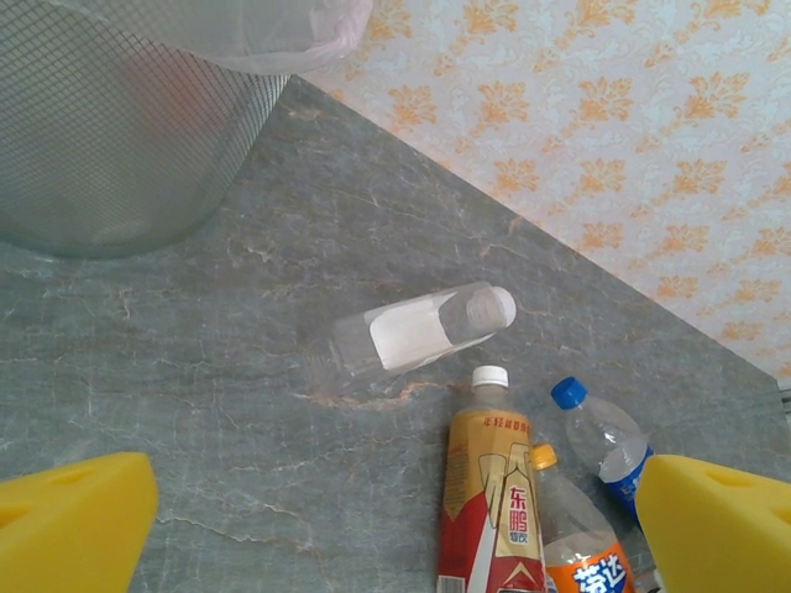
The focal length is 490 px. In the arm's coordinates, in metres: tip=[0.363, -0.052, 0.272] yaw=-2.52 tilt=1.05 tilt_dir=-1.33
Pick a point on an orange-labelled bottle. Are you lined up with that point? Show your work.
Orange-labelled bottle: pixel (581, 562)
Spot straight below the gripper: (169, 527)
Gap right in the picture ≈ 0.284 m
Gap up in the picture ≈ -0.021 m
Picture right, in the arm's axes = (cos(yaw), sin(yaw)) = (cos(-2.52), sin(-2.52)) = (-0.813, -0.582)
Picture up, in the arm's axes = (-sin(yaw), cos(yaw)) = (0.582, -0.813)
Move = gap right × picture right + gap up × picture up = 0.284 × (-0.813, -0.582) + (-0.021) × (0.582, -0.813) = (-0.243, -0.148) m
Target = tip + move = (0.363, -0.052) + (-0.243, -0.148) = (0.120, -0.200) m
Length of the move = √((-0.243)² + (-0.148)²) = 0.285 m
Lined up (within 0.02 m)? 0.285 ≥ 0.02, so no
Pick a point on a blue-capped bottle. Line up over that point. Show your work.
Blue-capped bottle: pixel (602, 437)
Spot straight below the gripper: (169, 527)
Gap right in the picture ≈ 0.359 m
Gap up in the picture ≈ 0.081 m
Picture right, in the arm's axes = (cos(yaw), sin(yaw)) = (cos(-2.52), sin(-2.52)) = (-0.813, -0.582)
Picture up, in the arm's axes = (-sin(yaw), cos(yaw)) = (0.582, -0.813)
Move = gap right × picture right + gap up × picture up = 0.359 × (-0.813, -0.582) + 0.081 × (0.582, -0.813) = (-0.245, -0.275) m
Target = tip + move = (0.363, -0.052) + (-0.245, -0.275) = (0.118, -0.327) m
Length of the move = √((-0.245)² + (-0.275)²) = 0.368 m
Lined up to begin with (within 0.02 m)? 0.368 ≥ 0.02, so no
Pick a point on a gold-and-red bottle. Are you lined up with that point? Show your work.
Gold-and-red bottle: pixel (494, 496)
Spot straight below the gripper: (169, 527)
Gap right in the picture ≈ 0.203 m
Gap up in the picture ≈ 0.023 m
Picture right, in the arm's axes = (cos(yaw), sin(yaw)) = (cos(-2.52), sin(-2.52)) = (-0.813, -0.582)
Picture up, in the arm's axes = (-sin(yaw), cos(yaw)) = (0.582, -0.813)
Move = gap right × picture right + gap up × picture up = 0.203 × (-0.813, -0.582) + 0.023 × (0.582, -0.813) = (-0.152, -0.137) m
Target = tip + move = (0.363, -0.052) + (-0.152, -0.137) = (0.211, -0.189) m
Length of the move = √((-0.152)² + (-0.137)²) = 0.205 m
Lined up (within 0.02 m)? 0.205 ≥ 0.02, so no
